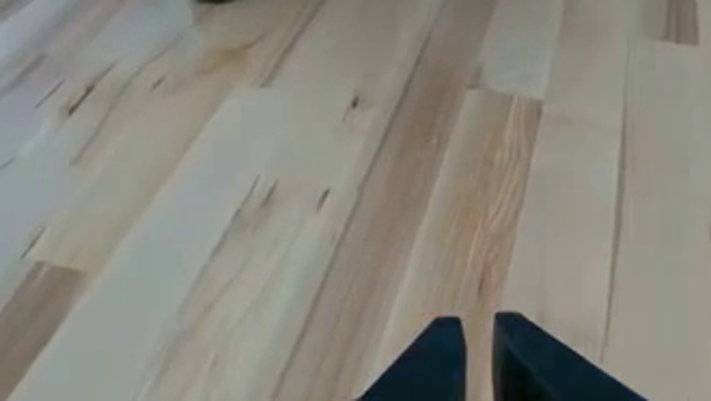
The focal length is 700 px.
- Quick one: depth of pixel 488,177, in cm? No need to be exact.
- 35 centimetres
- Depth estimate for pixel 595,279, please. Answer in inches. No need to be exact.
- 12 inches
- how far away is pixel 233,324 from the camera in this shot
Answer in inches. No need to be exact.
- 12 inches
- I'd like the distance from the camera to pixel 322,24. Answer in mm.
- 461 millimetres
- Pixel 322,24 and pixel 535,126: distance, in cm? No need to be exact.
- 16 centimetres
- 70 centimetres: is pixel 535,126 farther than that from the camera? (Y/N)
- N
